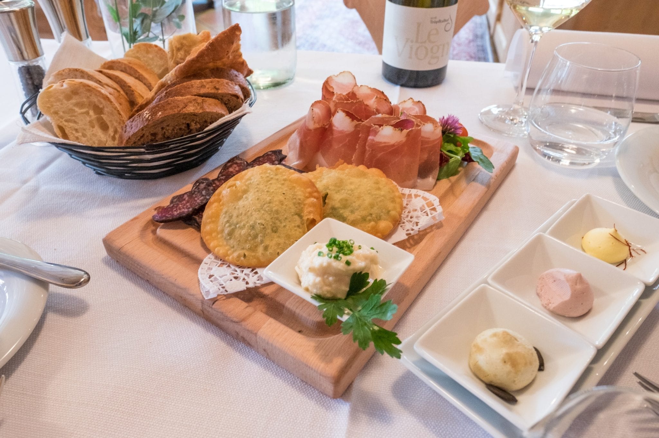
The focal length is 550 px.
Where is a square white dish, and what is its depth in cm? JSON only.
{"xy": [520, 321], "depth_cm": 35.8}
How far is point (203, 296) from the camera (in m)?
0.40
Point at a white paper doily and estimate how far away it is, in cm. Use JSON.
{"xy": [254, 277], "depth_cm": 41.0}
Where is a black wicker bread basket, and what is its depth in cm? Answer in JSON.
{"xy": [149, 154], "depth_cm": 48.7}
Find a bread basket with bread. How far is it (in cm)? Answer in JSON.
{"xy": [146, 107], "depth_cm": 50.2}
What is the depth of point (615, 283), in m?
0.38
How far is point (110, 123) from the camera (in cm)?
50.9
